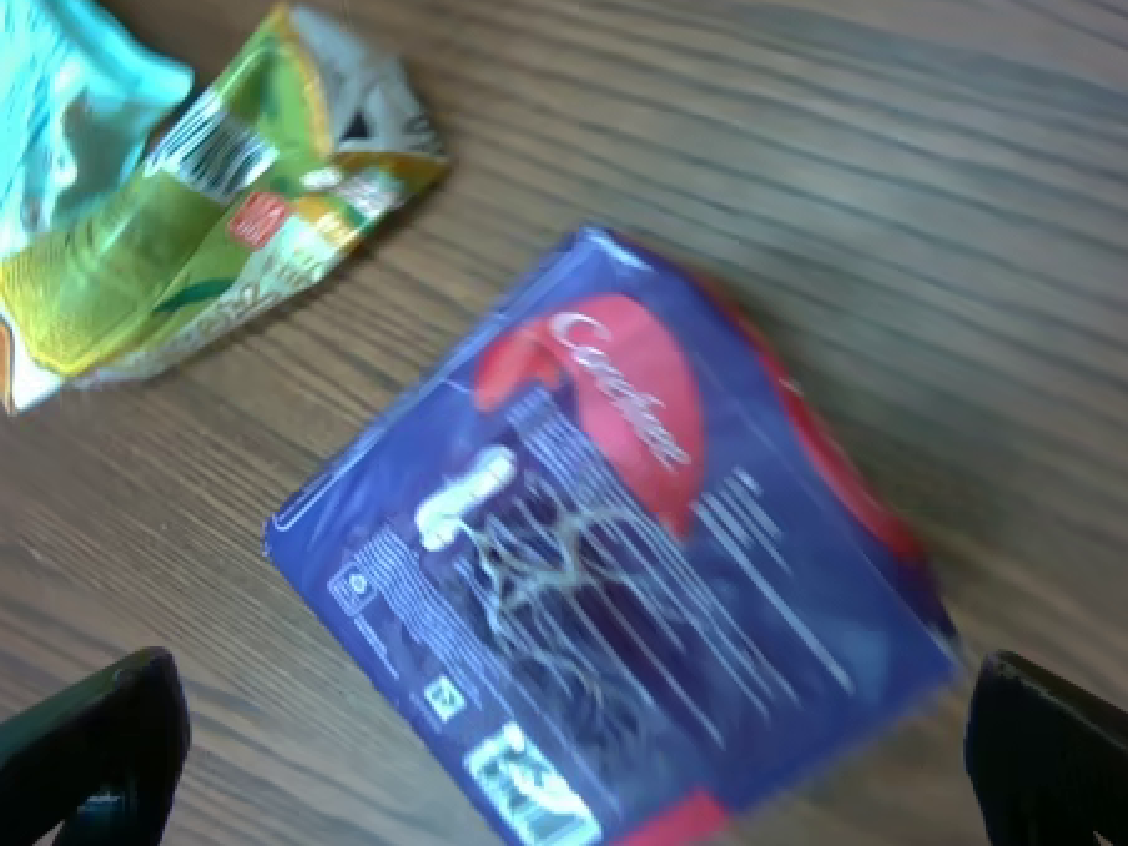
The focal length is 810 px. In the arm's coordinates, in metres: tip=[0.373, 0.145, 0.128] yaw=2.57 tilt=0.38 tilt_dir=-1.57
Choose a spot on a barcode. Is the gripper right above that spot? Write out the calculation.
Barcode: at (542, 809)
Where the gripper would land: (652, 520)
Offset right in the image ≈ -0.024 m
Offset up in the image ≈ -0.070 m
Image right, in the arm's axes = (cos(yaw), sin(yaw)) = (cos(2.57), sin(2.57)) = (-0.841, 0.541)
Image up, in the arm's axes = (-sin(yaw), cos(yaw)) = (-0.541, -0.841)
Move = offset right · image right + offset up · image up = -0.024 · (-0.841, 0.541) + (-0.070) · (-0.541, -0.841) = (0.058, 0.046) m
Target = tip + move = (0.373, 0.145) + (0.058, 0.046) = (0.431, 0.191) m
Length of the move = √(0.058² + 0.046²) = 0.074 m
Lined up (within 0.02 m)? 0.074 ≥ 0.02, so no
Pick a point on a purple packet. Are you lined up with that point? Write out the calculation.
Purple packet: at (605, 565)
Where the gripper would land: (652, 520)
Offset right in the image ≈ -0.010 m
Offset up in the image ≈ -0.011 m
Image right, in the arm's axes = (cos(yaw), sin(yaw)) = (cos(2.57), sin(2.57)) = (-0.841, 0.541)
Image up, in the arm's axes = (-sin(yaw), cos(yaw)) = (-0.541, -0.841)
Move = offset right · image right + offset up · image up = -0.010 · (-0.841, 0.541) + (-0.011) · (-0.541, -0.841) = (0.014, 0.004) m
Target = tip + move = (0.373, 0.145) + (0.014, 0.004) = (0.387, 0.149) m
Length of the move = √(0.014² + 0.004²) = 0.015 m
Lined up (within 0.02 m)? 0.015 < 0.02, so yes
